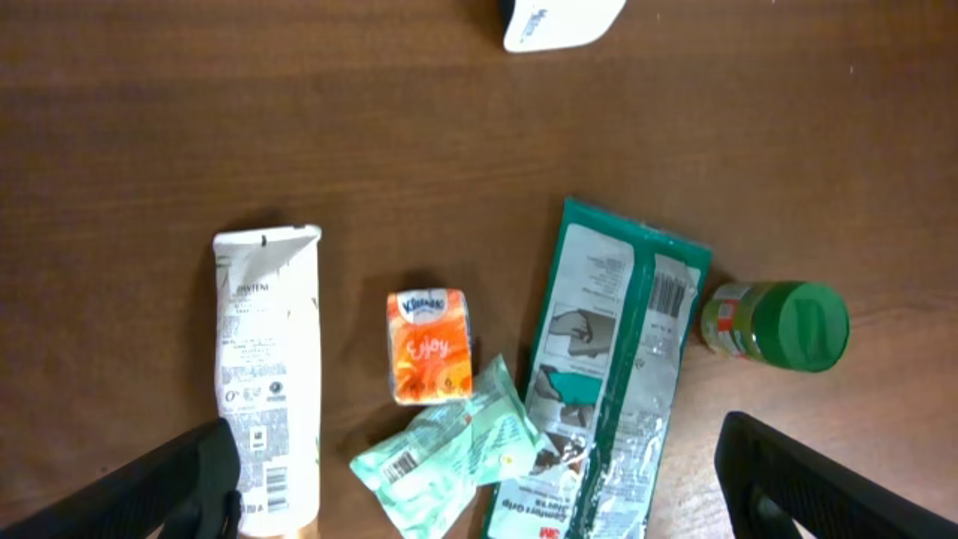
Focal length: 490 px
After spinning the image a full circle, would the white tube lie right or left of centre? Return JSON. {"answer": "left"}
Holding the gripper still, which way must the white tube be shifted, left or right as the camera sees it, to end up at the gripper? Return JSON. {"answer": "right"}
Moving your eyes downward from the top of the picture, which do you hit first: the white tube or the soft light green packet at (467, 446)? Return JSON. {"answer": "the white tube"}
